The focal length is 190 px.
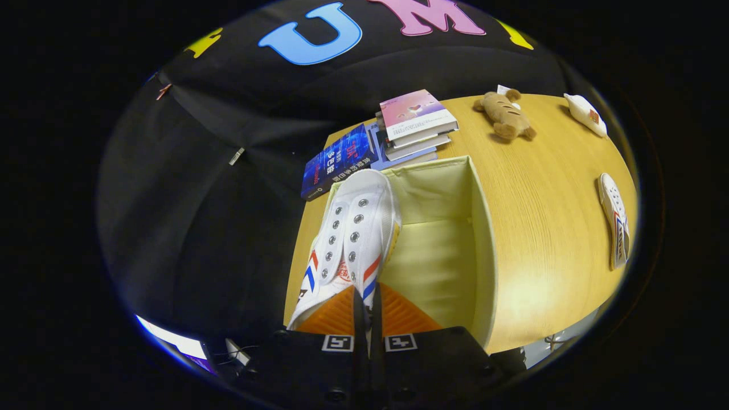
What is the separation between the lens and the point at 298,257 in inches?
20.08

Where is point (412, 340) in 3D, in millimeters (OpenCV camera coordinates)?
(18, 65, 62)

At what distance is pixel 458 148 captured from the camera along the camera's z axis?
41.6 cm

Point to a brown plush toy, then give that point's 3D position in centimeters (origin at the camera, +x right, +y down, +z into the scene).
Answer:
(506, 115), at (33.6, -27.3, 30.6)

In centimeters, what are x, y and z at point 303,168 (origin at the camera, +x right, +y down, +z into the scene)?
(-36.2, -27.5, 94.8)

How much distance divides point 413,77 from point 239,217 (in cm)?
94.9

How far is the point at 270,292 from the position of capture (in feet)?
2.316

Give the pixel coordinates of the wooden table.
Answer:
(547, 228)

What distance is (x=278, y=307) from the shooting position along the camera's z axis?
27.74 inches

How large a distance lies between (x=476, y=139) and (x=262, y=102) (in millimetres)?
836

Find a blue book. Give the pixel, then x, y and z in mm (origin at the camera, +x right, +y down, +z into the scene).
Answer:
(336,162), at (-101, -171, 536)

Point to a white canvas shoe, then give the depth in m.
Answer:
[353,233], 0.153 m

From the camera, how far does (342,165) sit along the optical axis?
1.657ft

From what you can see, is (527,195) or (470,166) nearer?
(470,166)

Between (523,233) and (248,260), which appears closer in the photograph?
(523,233)

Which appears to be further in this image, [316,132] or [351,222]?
[316,132]

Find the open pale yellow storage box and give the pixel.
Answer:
[478, 239]

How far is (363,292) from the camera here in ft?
0.406

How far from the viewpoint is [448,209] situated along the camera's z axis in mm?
308

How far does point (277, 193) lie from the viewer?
87.4 centimetres

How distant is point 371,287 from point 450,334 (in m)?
0.074

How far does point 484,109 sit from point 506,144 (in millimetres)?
169
